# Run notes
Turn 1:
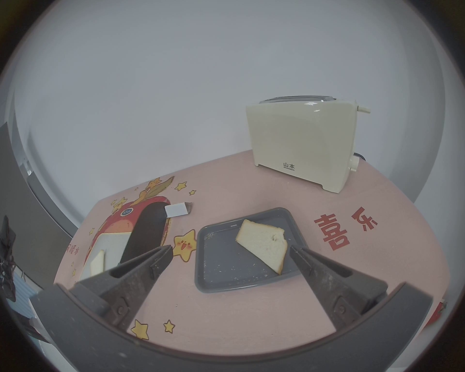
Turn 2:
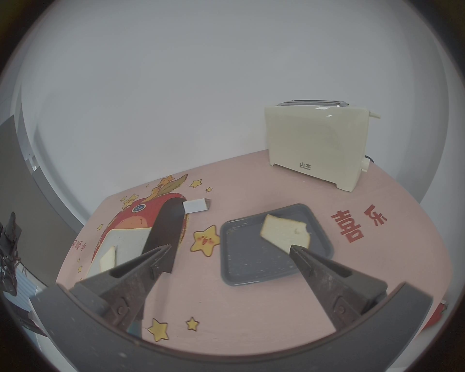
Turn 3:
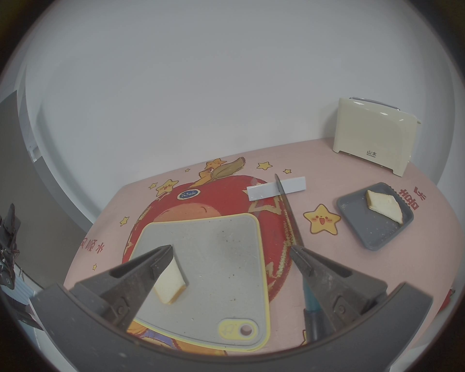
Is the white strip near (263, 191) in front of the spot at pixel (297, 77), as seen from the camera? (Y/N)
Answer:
Y
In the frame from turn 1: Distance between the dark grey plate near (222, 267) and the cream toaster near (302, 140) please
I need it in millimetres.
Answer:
243 mm
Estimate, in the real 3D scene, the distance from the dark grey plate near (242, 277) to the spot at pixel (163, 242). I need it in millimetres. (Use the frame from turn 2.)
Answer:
139 mm
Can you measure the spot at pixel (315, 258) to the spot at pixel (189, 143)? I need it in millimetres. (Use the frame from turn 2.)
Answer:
447 mm
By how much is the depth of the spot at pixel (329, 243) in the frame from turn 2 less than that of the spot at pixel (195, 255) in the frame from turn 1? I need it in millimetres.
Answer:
47 mm
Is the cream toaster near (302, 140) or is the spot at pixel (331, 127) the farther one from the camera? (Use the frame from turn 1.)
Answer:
the cream toaster near (302, 140)
